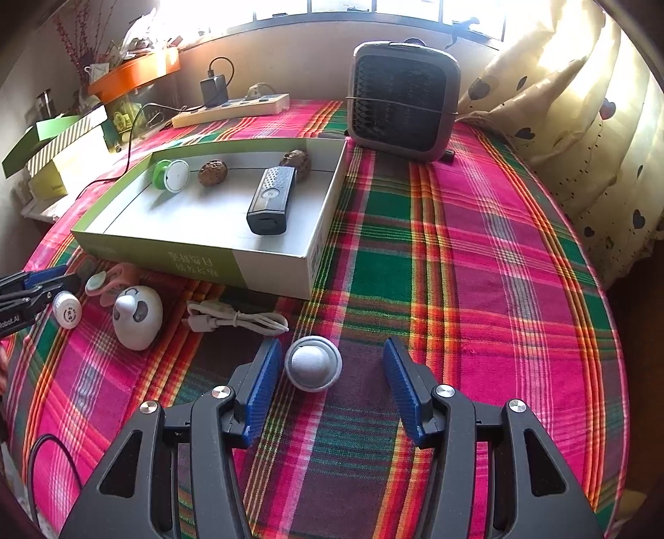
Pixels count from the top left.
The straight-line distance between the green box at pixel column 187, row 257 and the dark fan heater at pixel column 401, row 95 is 0.238 m.
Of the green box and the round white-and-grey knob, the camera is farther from the green box.
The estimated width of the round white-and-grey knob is 0.025 m.
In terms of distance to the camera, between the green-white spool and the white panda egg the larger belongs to the green-white spool.
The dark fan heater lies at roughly 0.199 m from the camera.
